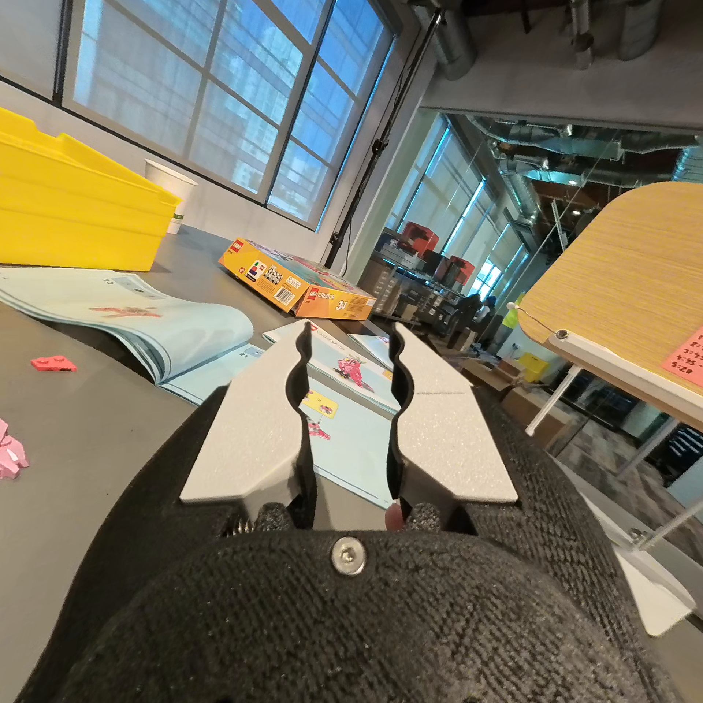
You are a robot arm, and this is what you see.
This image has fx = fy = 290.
What's the camera's distance to the spot at pixel [255, 422]?
=> 81 mm
I'd like the distance from the camera to the spot at pixel [115, 179].
=> 284 mm
is the spot at pixel [474, 138] nearer to camera compared to the spot at pixel [97, 252]
(Y/N)
=> N
Estimate how far from the lens the spot at pixel [664, 298] is.
=> 306 mm
